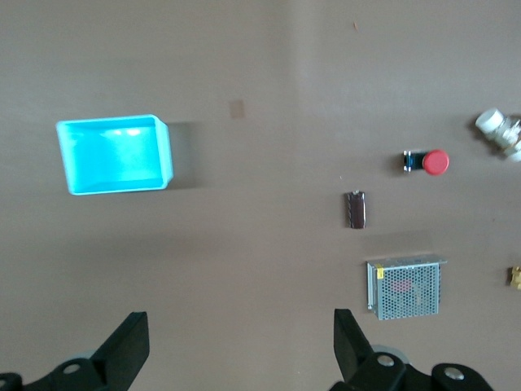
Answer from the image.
<question>Is the red button to the gripper's left or to its right?</question>
<answer>Right</answer>
<question>remaining gripper advance to the red button? I need it in centimetres.</question>
<answer>32.4 centimeters</answer>
